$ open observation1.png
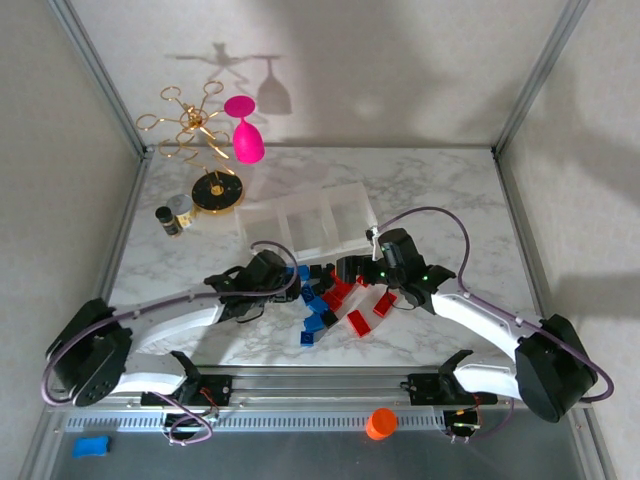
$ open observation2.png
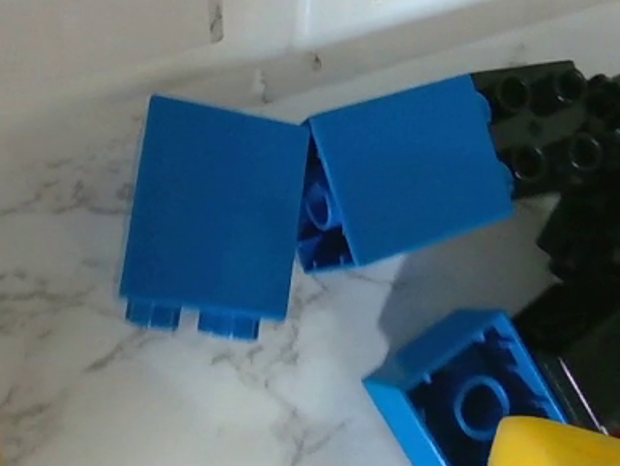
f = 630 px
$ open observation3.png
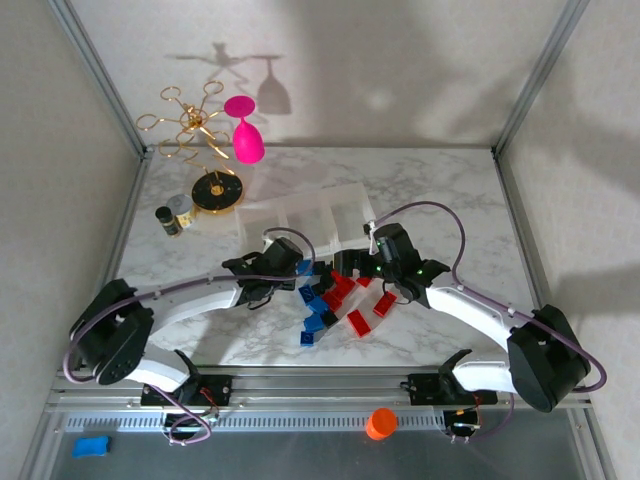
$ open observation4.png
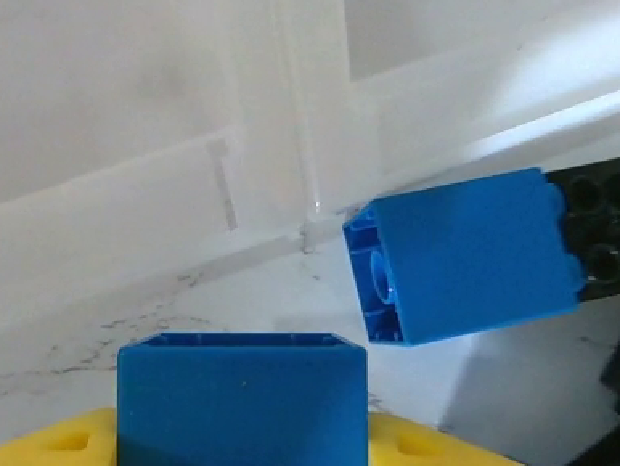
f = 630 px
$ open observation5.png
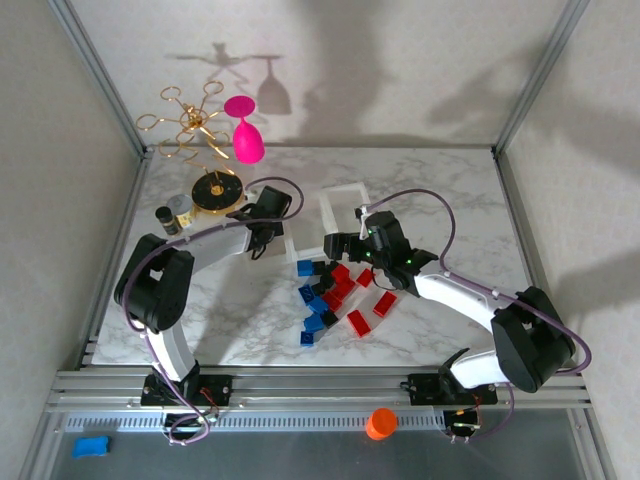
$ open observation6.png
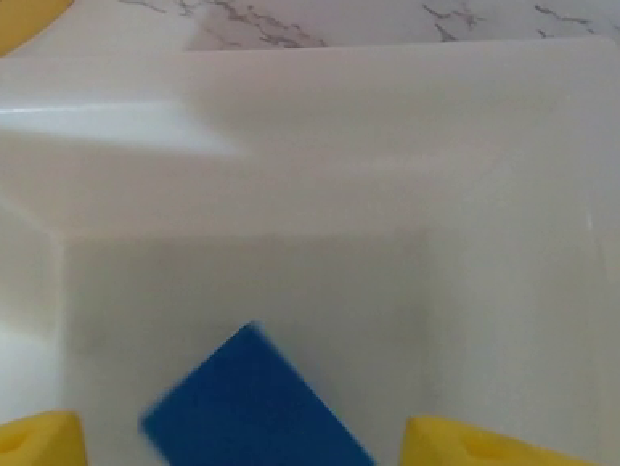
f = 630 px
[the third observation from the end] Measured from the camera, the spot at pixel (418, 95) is 13.7 centimeters away.
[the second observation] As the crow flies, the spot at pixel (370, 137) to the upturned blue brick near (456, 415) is 6.3 centimeters.
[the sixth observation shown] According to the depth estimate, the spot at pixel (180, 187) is 14.3 centimeters from the camera.
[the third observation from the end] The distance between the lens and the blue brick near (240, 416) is 7.8 centimeters.
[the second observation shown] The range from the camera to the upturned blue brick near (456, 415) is 14.0 centimeters.
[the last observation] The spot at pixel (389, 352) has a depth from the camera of 16.3 centimeters.
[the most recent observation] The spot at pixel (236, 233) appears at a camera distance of 16.7 centimeters.
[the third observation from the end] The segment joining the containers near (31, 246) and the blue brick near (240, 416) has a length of 9.9 centimeters.
